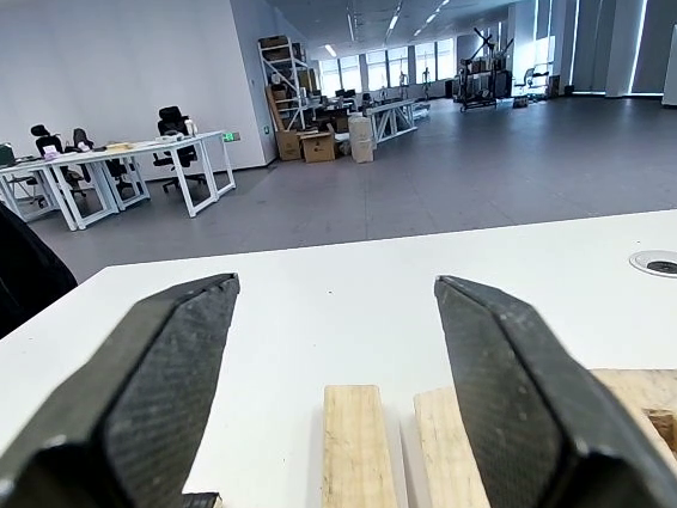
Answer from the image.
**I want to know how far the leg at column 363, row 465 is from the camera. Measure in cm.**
17.5

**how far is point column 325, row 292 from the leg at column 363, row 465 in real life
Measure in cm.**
22.3

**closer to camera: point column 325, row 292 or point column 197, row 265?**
point column 325, row 292

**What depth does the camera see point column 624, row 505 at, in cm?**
4.2

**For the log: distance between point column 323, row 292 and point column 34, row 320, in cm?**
34.3

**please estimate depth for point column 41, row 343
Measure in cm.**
37.7

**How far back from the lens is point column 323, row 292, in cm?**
38.7

